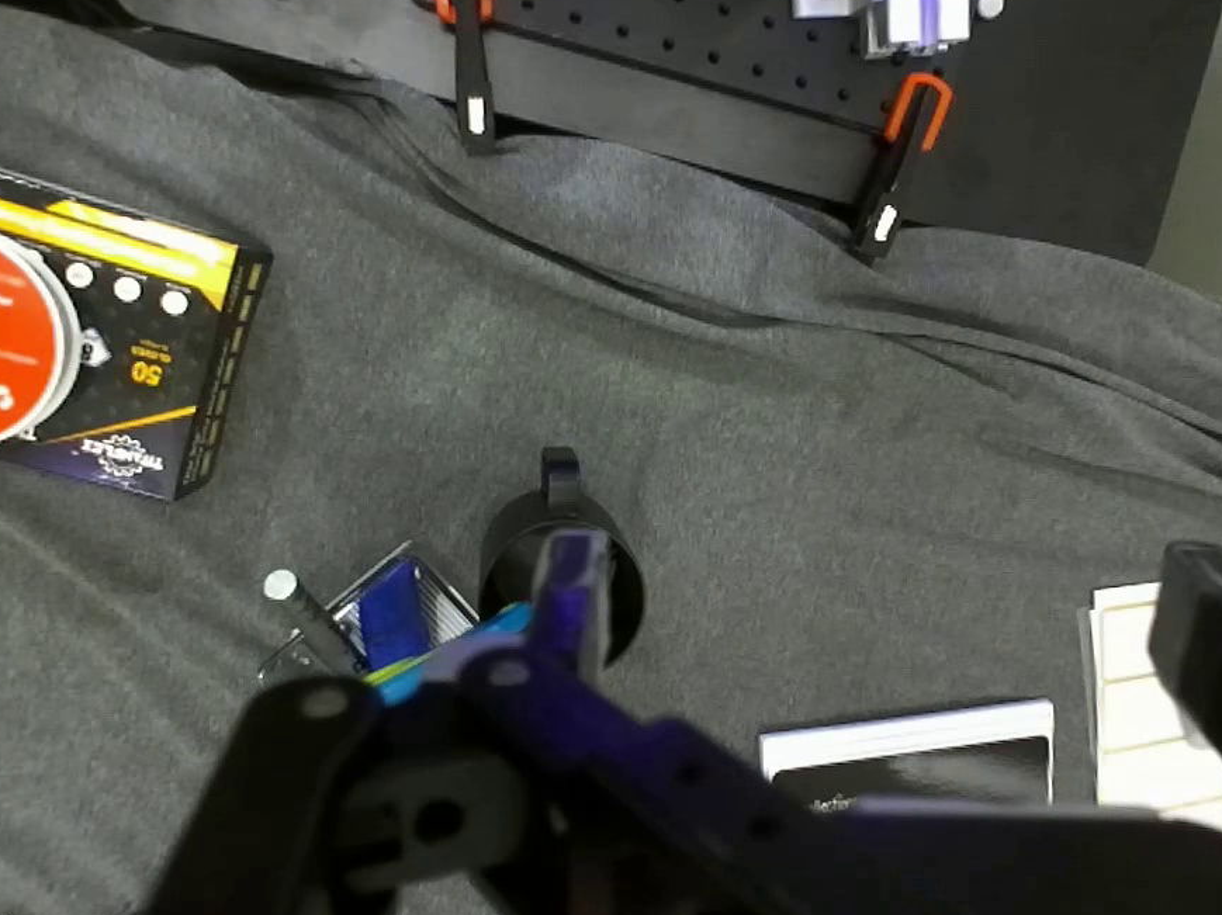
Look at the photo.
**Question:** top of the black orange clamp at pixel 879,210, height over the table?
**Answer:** 21 mm.

